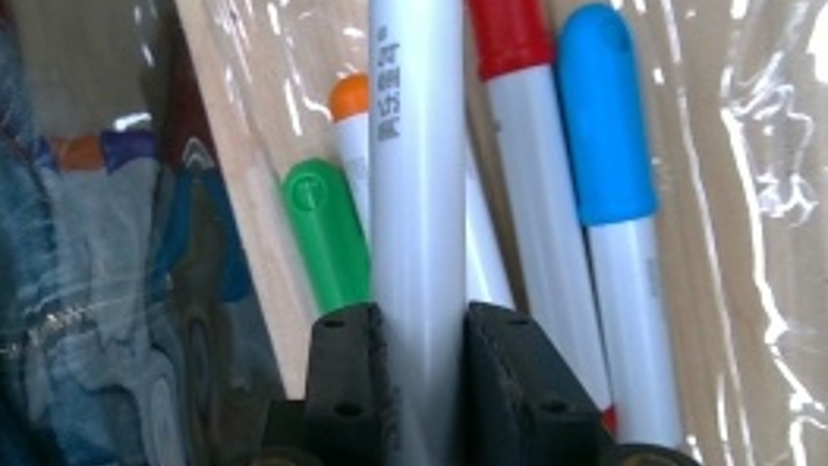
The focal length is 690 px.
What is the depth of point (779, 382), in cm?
16.6
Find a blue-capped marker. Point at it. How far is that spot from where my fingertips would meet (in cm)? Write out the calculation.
Where the fingertips would meet: at (415, 351), depth ≈ 11.2 cm
Blue-capped marker: at (596, 51), depth ≈ 14.8 cm
Ahead = object depth - fingertip depth = 14.8 - 11.2 = 3.6 cm
Right of the fingertips ≈ 4.2 cm
Down from the fingertips ≈ -6.3 cm
Straight-line distance = √(ahead² + right² + down²) = √(3.6² + 4.2² + (-6.3)²) = 8.4 cm
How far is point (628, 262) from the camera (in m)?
0.154
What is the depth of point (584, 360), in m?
0.160
